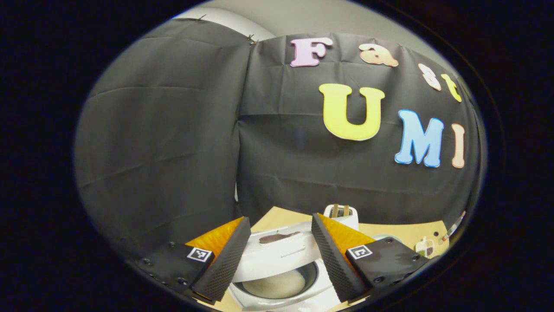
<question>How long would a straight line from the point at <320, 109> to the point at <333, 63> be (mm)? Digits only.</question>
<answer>365</answer>
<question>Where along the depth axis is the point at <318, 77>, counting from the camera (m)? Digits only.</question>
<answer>0.631</answer>
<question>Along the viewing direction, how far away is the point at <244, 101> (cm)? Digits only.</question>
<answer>86.0</answer>
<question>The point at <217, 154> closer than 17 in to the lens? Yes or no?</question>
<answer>No</answer>
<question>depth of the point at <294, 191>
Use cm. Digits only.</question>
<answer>78.6</answer>
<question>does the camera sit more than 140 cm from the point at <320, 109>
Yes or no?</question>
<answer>No</answer>
